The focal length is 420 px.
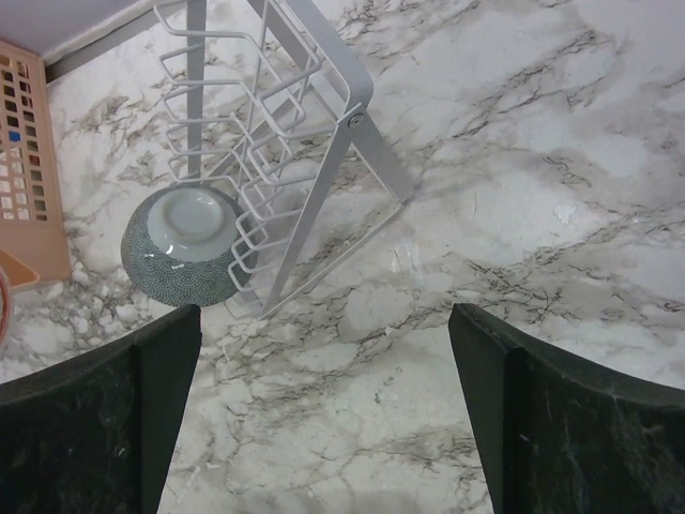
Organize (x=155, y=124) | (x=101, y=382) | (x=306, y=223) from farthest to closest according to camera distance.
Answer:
(x=155, y=124)
(x=306, y=223)
(x=101, y=382)

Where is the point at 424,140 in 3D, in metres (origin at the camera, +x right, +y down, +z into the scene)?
(0.070, -0.104, 0.371)

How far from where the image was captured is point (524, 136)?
0.338 meters

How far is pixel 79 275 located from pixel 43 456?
58.4 cm

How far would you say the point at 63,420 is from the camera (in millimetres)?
74

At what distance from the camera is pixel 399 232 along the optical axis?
0.382 meters

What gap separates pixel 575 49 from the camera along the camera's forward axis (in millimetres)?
322

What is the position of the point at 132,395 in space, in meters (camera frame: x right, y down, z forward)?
(-0.050, 0.032, 0.099)

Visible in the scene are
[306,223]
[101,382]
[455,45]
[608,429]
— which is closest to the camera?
[608,429]

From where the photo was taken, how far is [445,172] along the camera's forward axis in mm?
364

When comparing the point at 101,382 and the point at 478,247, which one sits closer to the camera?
the point at 101,382

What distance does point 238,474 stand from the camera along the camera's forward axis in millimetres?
465

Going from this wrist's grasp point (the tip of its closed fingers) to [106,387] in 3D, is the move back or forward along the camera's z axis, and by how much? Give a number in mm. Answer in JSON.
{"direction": "back", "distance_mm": 61}

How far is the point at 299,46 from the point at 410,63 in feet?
0.326

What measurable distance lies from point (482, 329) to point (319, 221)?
12.19 inches

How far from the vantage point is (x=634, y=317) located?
31.0 cm

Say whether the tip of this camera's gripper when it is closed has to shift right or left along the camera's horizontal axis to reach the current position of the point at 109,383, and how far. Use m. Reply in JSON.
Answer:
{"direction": "left", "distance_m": 0.043}

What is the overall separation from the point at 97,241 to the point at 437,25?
0.480m

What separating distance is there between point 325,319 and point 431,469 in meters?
0.166

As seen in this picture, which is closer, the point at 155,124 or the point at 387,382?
the point at 387,382

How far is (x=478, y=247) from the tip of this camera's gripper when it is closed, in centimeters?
24.0

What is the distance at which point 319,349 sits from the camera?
1.376 ft

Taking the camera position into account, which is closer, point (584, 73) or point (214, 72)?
point (584, 73)

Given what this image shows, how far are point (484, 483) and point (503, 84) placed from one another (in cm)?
33.6

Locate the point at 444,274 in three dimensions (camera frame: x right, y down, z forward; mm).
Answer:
(87, 14, 367)

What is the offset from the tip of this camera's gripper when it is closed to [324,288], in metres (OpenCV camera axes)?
(-0.012, 0.011, 0.265)

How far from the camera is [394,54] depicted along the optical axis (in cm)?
38.0
